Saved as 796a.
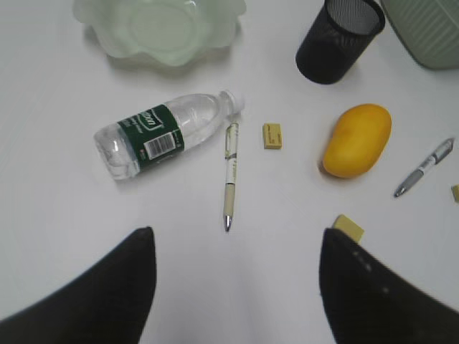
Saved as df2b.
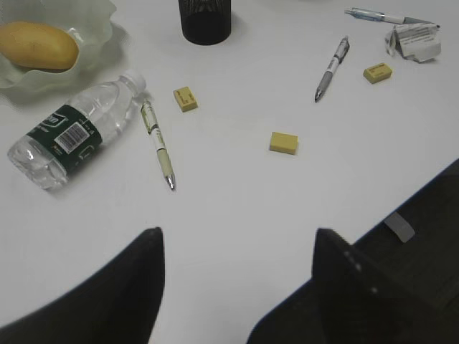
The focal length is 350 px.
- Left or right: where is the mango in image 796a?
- right
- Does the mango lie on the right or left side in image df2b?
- left
